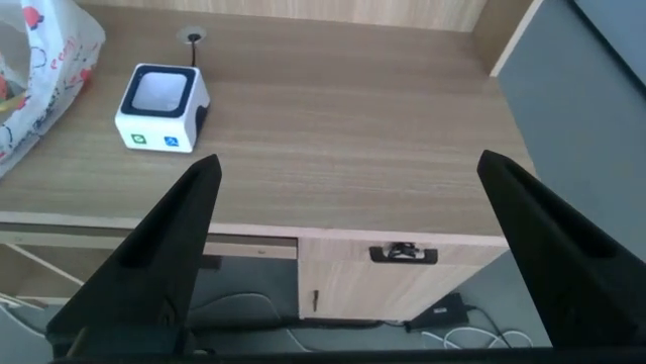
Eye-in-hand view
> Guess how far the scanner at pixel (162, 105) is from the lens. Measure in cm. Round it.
45
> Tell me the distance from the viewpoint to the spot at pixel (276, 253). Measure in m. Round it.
0.53
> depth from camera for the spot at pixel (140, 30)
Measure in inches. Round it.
26
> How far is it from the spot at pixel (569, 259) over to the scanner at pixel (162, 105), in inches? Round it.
19
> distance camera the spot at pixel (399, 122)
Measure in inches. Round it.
21
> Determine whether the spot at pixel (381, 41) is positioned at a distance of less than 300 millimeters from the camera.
no
